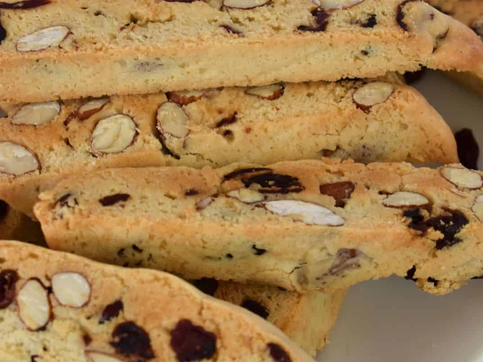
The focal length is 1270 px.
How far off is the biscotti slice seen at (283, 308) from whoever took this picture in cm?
34.2

